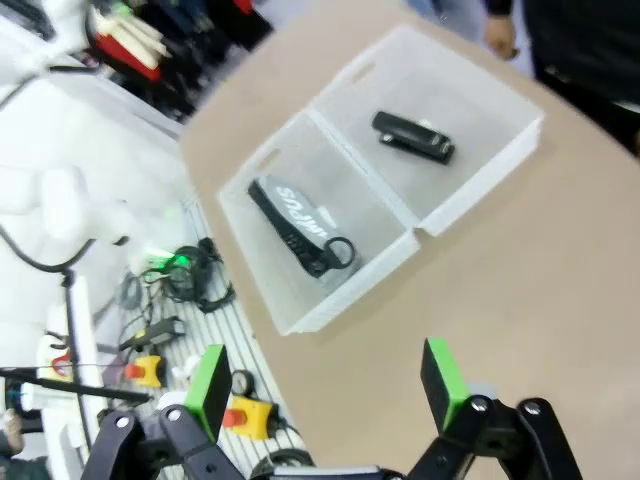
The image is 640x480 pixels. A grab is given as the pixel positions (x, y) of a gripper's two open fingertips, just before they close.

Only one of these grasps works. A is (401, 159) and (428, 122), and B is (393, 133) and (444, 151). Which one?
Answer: A

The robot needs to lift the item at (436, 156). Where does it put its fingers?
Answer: [[398, 161], [427, 119]]

